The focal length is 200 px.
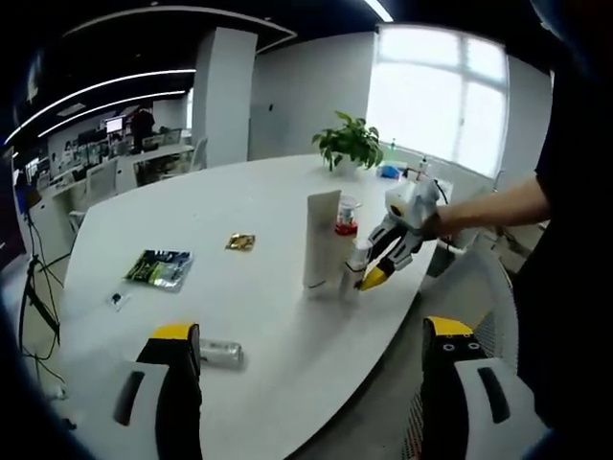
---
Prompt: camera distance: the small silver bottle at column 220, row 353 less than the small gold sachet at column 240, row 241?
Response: yes

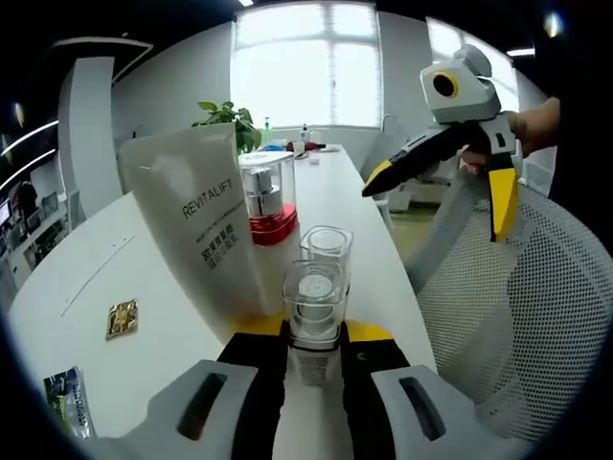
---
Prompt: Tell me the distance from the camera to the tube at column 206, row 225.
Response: Roughly 0.07 metres from the viewpoint.

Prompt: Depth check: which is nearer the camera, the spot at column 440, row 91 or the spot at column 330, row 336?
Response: It's the spot at column 330, row 336.

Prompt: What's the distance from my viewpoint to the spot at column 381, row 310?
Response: It's about 0.21 metres away.

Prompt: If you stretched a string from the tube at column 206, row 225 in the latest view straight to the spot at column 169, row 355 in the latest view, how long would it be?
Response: roughly 0.19 metres

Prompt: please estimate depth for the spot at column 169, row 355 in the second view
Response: About 0.14 metres from the camera.

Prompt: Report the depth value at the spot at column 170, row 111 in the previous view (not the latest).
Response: I'd say 4.17 metres.

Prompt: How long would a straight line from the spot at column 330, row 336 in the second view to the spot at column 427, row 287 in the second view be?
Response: approx 0.20 metres

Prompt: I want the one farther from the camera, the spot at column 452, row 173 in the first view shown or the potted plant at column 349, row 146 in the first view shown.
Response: The spot at column 452, row 173 in the first view shown is the more distant one.

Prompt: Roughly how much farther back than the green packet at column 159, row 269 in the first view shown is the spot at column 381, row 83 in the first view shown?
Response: Around 1.64 metres, I think.

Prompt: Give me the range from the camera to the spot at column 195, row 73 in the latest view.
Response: The depth is 1.70 metres.

